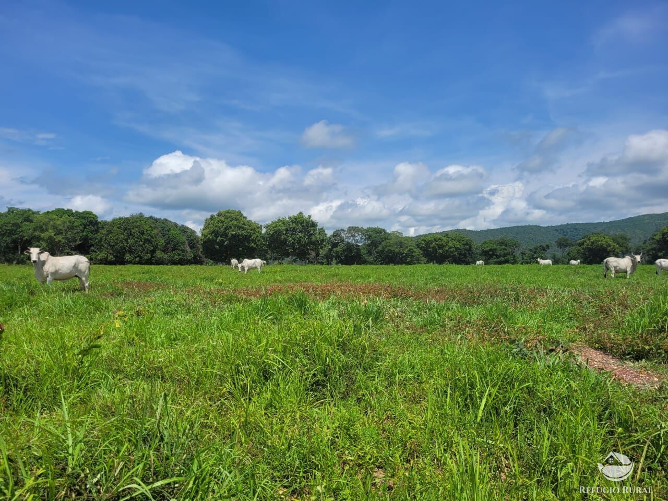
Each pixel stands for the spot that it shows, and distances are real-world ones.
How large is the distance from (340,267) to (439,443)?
28.0 metres

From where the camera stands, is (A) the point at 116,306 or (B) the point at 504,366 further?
(A) the point at 116,306

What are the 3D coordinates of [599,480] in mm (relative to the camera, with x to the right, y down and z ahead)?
(2115, 1833, 2707)

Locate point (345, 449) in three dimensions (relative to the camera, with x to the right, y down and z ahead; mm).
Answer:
(102, 1811, 3104)

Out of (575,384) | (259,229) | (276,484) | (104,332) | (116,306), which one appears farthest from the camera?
(259,229)

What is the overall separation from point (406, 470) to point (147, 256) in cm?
6239

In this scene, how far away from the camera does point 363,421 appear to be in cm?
344

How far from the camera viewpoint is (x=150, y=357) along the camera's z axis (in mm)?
4668

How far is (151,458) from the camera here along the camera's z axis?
2289mm

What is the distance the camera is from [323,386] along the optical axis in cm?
425

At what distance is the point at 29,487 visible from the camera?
2.02 m

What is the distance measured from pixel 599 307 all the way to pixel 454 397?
681cm

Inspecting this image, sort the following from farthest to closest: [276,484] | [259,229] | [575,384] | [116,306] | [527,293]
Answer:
[259,229] → [527,293] → [116,306] → [575,384] → [276,484]

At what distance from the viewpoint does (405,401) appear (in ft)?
12.7

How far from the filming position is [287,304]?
7.51 metres

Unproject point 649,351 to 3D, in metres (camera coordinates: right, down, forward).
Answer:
(5.27, 1.69, 5.68)

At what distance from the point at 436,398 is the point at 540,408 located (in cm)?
107

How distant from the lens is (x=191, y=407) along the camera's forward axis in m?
3.42

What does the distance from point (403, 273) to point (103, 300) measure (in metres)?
17.8

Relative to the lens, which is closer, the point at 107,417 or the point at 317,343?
the point at 107,417

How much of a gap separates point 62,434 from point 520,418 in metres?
4.00

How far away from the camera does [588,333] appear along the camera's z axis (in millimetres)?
6621

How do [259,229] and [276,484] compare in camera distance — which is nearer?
[276,484]
